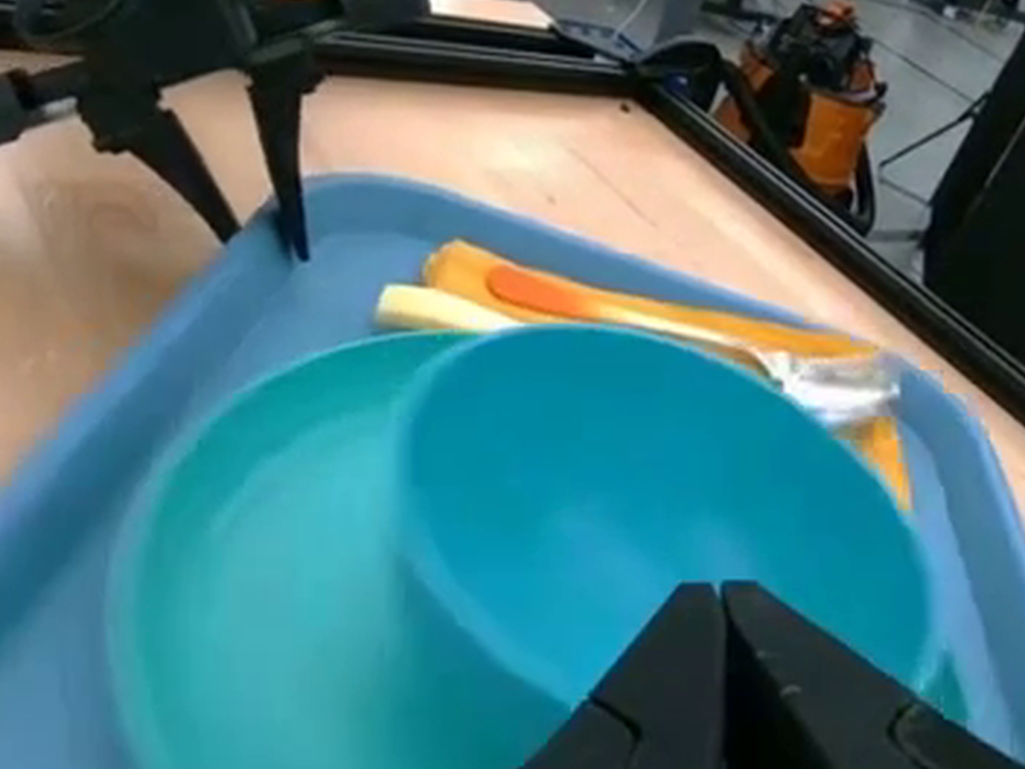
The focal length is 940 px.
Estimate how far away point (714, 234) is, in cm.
58.7
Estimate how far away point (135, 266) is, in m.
0.374
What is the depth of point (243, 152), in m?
0.467
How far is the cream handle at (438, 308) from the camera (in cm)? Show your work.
True span ≈ 5.0 cm
Edge pixels: (377, 305), (499, 311)
Span in pixels = √((499 - 377)² + (311 - 305)²) = 122 px
Depth = focal length · true span / span in pixels = 940 · 5.0 / 122 = 38.5 cm
